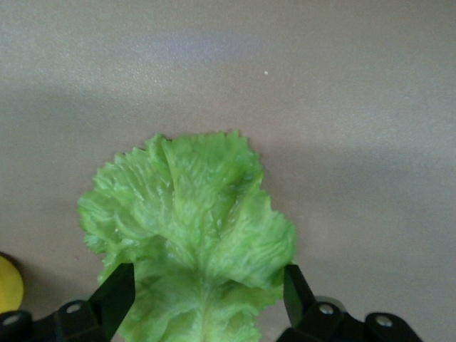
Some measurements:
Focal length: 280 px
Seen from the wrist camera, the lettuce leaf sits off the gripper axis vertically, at 31 millimetres up.
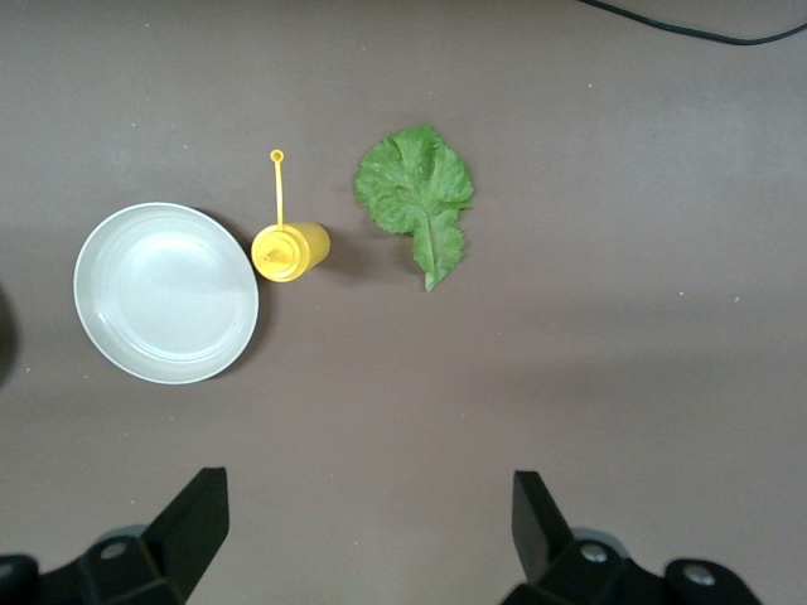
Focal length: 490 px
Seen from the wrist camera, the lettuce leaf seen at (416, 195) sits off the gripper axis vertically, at 132 millimetres up.
